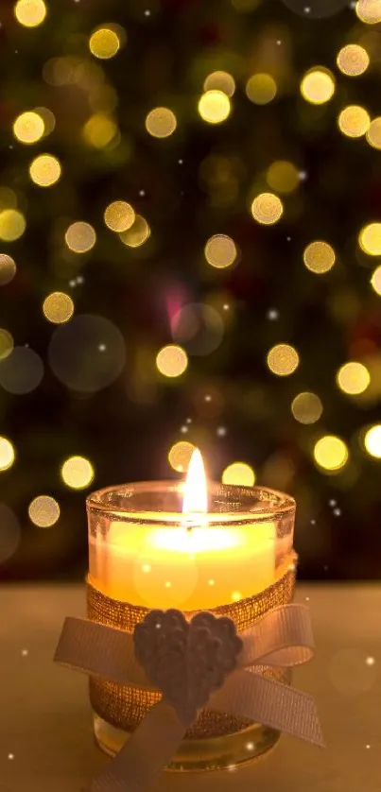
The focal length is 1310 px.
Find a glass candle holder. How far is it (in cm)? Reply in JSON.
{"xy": [186, 583], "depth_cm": 43.1}
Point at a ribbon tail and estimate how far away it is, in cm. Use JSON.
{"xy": [269, 705], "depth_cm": 41.4}
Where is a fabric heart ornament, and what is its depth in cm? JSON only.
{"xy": [186, 657], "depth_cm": 40.7}
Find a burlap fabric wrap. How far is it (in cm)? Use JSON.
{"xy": [142, 700], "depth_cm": 43.2}
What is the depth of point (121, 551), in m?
0.44
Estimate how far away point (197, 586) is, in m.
0.43
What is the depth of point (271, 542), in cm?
44.7
